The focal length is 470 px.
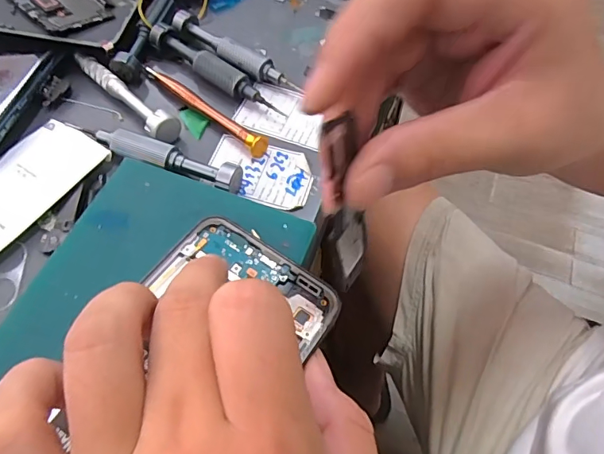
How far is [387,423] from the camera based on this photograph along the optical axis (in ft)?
2.859

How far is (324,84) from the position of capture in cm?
14.1

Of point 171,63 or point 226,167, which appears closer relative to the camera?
point 226,167

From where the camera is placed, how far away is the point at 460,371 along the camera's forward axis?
1.475ft

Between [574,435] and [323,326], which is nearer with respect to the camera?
[323,326]

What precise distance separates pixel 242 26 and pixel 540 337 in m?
0.389

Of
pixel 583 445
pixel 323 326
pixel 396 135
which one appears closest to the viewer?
pixel 396 135

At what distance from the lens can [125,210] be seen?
22.8 cm

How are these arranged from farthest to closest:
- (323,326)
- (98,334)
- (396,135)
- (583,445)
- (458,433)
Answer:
1. (458,433)
2. (583,445)
3. (323,326)
4. (396,135)
5. (98,334)

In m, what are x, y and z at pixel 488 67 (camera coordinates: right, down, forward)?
(0.066, -0.056, 0.162)

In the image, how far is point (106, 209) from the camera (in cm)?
22.8

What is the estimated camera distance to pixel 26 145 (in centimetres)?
26.1

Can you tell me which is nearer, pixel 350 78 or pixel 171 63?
pixel 350 78

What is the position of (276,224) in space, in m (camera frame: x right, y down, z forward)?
(-0.013, -0.001, 0.227)

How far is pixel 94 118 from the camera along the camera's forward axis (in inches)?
10.99

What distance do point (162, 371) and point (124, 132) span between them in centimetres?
16.8

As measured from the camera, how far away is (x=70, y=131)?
26.2 cm

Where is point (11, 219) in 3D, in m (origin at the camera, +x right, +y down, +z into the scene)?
(-0.145, -0.004, 0.233)

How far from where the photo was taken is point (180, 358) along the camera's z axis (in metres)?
0.131

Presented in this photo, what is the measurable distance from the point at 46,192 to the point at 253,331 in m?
0.173

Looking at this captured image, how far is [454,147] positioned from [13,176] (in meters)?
0.221

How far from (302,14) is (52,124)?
18.4 centimetres

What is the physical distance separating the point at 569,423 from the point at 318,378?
0.873 feet
